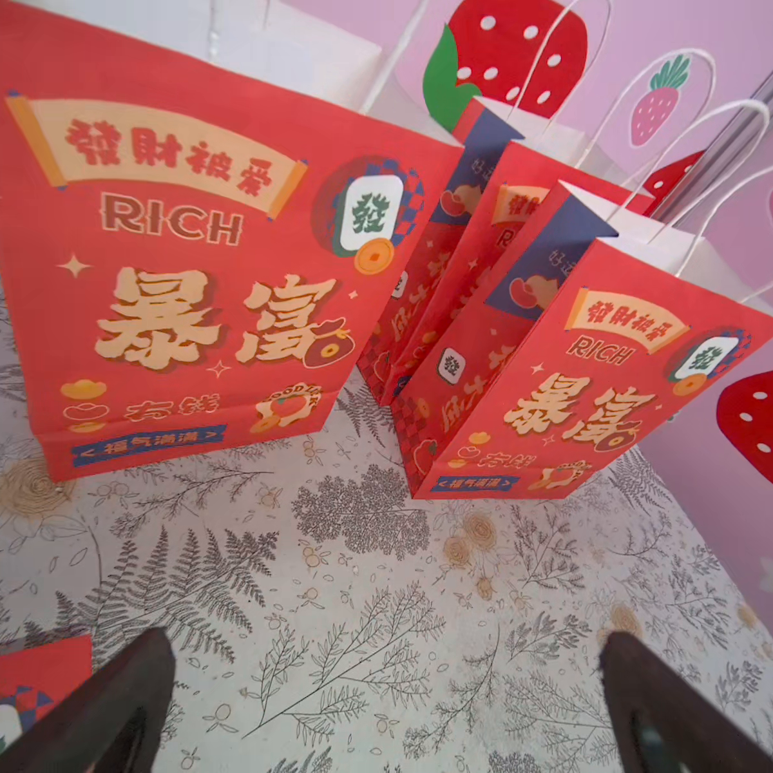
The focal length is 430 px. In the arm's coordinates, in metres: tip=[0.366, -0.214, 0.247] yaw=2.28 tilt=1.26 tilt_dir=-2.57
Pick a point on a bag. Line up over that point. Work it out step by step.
Bag: at (206, 213)
Where the gripper would land: (238, 768)
Error right in the picture ≈ -0.088 m
Error up in the picture ≈ 0.166 m
Picture right, in the arm's axes = (cos(yaw), sin(yaw)) = (cos(2.28), sin(2.28)) = (-0.651, 0.759)
Picture up, in the arm's axes = (-sin(yaw), cos(yaw)) = (-0.759, -0.651)
Move = error right * picture right + error up * picture up = -0.088 * (-0.651, 0.759) + 0.166 * (-0.759, -0.651) = (-0.069, -0.175) m
Target = tip + move = (0.366, -0.214) + (-0.069, -0.175) = (0.297, -0.389) m
Length of the move = sqrt((-0.069)^2 + (-0.175)^2) = 0.188 m
Lined up already (within 0.02 m)? 0.188 >= 0.02, so no
